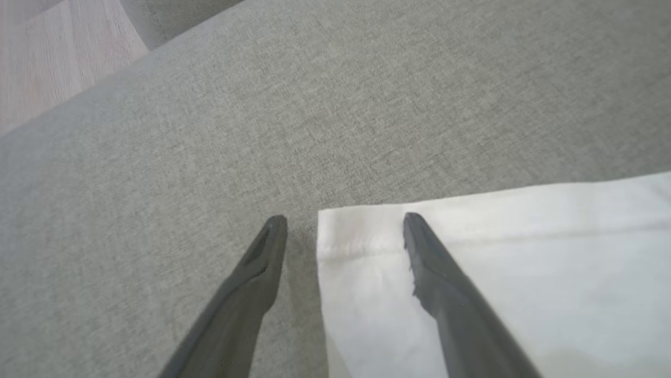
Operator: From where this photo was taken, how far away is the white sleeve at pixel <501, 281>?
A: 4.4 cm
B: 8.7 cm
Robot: B
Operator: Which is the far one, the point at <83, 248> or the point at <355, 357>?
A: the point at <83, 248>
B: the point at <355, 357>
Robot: A
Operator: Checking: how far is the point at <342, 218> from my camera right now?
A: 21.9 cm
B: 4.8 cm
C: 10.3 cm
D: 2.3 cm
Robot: C
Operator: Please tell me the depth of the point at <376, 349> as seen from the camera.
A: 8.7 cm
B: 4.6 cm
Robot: A
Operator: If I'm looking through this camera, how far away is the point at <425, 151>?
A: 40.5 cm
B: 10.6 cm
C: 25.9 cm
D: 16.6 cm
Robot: B
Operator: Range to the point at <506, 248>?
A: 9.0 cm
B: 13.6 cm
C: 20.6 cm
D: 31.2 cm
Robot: A
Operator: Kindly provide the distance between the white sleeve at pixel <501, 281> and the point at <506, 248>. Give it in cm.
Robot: 1.0 cm
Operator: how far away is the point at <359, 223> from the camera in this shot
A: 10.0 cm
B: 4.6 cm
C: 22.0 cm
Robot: A
